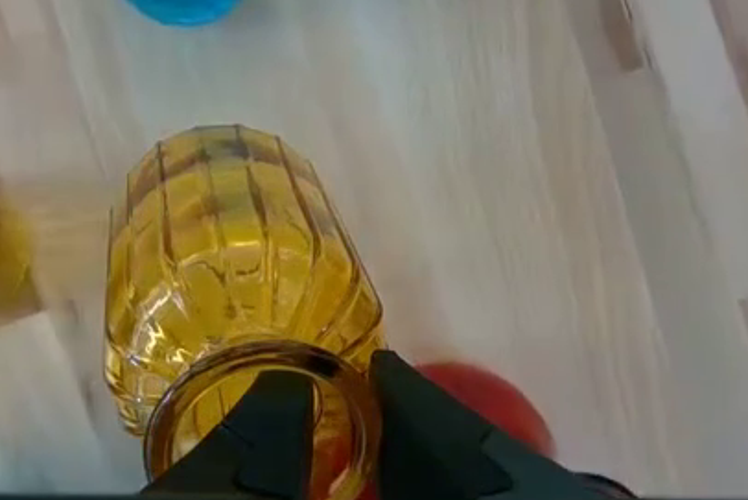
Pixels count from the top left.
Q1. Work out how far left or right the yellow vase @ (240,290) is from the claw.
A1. 19 mm to the left

